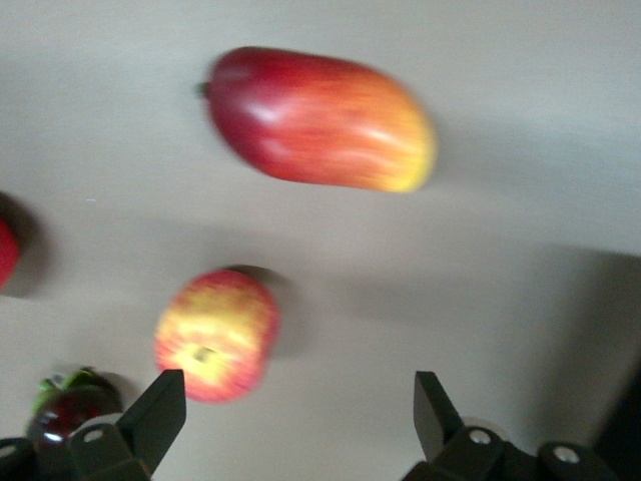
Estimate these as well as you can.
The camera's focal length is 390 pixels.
Sliding the apple straight sideways out of the frame, which way is the longer trip, right or left? right
If a card slides sideways across the lens and the solid red fruit seen at column 5, row 252 is still visible after the apple is hidden, which side did the card come from, left or right? right
If the image were mirrored left to right before planning, on which side, right or left, would the solid red fruit seen at column 5, row 252 appear? right
Printing this photo line by line beginning at the top, would the solid red fruit seen at column 5, row 252 start printing earlier than the apple? yes
